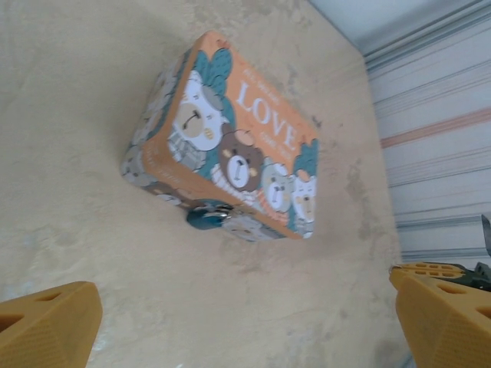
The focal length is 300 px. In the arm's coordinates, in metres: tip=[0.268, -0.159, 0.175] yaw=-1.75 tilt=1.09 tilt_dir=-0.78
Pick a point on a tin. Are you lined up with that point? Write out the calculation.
Tin: pixel (245, 146)
Going straight down, the gripper lands at: (67, 290)
Offset right in the picture ~ 0.088 m
Offset up in the picture ~ 0.114 m
Picture right, in the arm's axes = (cos(yaw), sin(yaw)) = (cos(-1.75), sin(-1.75)) = (-0.178, -0.984)
Picture up, in the arm's axes = (-sin(yaw), cos(yaw)) = (0.984, -0.178)
Move = offset right * picture right + offset up * picture up = 0.088 * (-0.178, -0.984) + 0.114 * (0.984, -0.178) = (0.097, -0.107) m
Goal = tip + move = (0.268, -0.159) + (0.097, -0.107) = (0.365, -0.266) m
Distance to move = sqrt(0.097**2 + (-0.107)**2) = 0.144 m
Lined up (within 0.02 m)? 0.144 >= 0.02, so no
